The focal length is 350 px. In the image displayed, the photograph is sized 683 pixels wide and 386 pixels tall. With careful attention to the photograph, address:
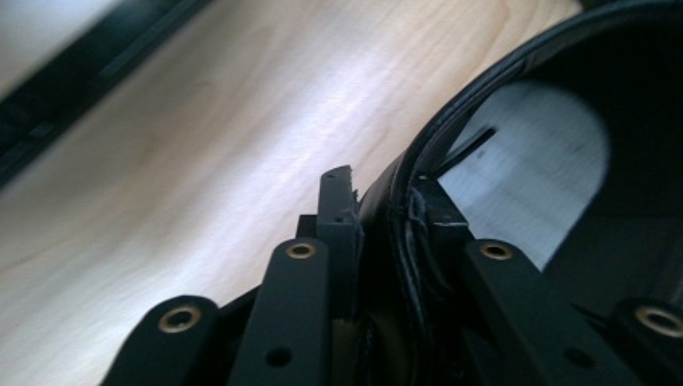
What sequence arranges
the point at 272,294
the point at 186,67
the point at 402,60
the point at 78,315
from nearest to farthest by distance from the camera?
the point at 272,294 < the point at 78,315 < the point at 186,67 < the point at 402,60

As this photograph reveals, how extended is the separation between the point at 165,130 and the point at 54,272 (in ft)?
0.29

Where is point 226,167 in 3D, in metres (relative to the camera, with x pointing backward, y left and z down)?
(-0.189, 0.062, -0.014)

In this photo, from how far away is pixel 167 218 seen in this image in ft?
0.59

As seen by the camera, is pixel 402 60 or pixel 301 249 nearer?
pixel 301 249

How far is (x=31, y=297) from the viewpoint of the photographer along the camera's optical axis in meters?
0.16

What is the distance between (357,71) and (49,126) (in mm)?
167

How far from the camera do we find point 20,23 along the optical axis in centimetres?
19.1

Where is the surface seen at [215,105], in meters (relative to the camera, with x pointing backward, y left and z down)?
(-0.195, 0.071, -0.049)

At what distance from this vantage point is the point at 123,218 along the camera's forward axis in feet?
0.58

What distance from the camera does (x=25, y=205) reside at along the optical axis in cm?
17.1

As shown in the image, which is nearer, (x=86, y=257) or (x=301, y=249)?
(x=301, y=249)

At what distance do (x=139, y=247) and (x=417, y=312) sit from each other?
15.3cm

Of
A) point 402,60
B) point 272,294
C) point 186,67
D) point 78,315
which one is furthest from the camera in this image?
point 402,60

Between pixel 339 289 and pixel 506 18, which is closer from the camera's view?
pixel 339 289

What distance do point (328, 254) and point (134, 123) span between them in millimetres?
165

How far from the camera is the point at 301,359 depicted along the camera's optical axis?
0.164ft

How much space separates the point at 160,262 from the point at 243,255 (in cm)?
4.0

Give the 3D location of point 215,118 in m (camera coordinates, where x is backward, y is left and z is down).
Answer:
(-0.194, 0.070, -0.041)

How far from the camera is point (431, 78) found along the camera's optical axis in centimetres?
21.9

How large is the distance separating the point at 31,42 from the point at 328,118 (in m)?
0.17

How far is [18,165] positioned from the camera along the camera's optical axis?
17.2 centimetres

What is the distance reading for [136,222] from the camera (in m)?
0.18
